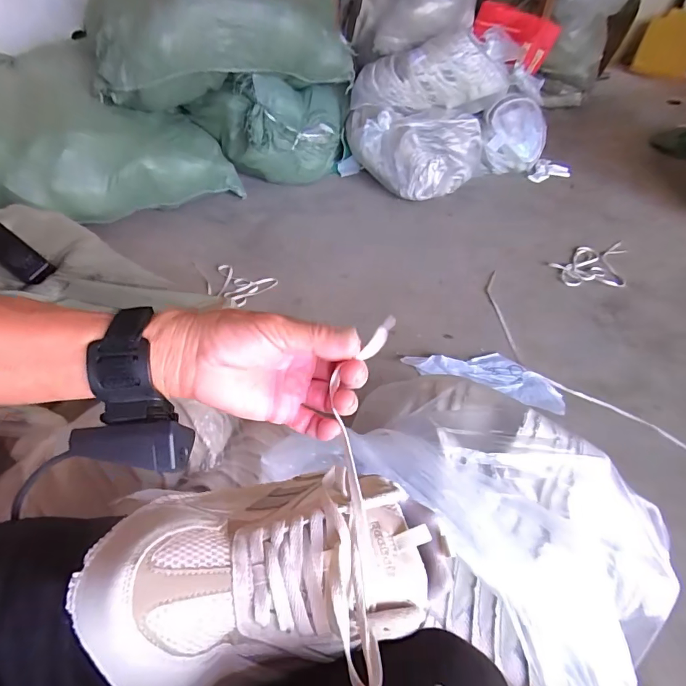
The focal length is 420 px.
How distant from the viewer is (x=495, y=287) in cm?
107.9

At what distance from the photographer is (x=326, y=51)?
1318mm

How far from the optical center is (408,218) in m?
1.345

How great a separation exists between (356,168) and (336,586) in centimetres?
148.9

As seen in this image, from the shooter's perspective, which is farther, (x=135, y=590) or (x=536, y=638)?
(x=536, y=638)

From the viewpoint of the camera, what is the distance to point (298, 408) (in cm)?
30.0

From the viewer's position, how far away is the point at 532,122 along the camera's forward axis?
1.458m

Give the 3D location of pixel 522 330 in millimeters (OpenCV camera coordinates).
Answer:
(422, -30, 1000)

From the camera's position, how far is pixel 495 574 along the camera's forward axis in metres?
0.419

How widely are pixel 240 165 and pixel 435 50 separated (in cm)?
72.7

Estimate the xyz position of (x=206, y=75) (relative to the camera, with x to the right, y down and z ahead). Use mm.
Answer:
(-386, -753, 1186)

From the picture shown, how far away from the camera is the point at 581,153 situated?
1730 millimetres

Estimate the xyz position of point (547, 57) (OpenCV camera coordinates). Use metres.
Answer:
(0.876, -1.226, 1.831)

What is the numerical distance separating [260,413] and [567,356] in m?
0.857

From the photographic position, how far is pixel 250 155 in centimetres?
133.7

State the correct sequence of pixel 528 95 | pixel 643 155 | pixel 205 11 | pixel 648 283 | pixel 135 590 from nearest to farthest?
pixel 135 590 → pixel 648 283 → pixel 205 11 → pixel 528 95 → pixel 643 155

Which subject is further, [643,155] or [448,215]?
[643,155]

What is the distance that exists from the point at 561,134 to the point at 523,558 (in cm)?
196.3

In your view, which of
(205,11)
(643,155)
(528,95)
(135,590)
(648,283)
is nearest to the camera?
(135,590)

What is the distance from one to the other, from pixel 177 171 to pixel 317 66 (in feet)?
1.854

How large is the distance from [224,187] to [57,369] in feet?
4.188

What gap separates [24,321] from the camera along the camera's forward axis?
0.244 metres

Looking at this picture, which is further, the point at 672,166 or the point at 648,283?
the point at 672,166
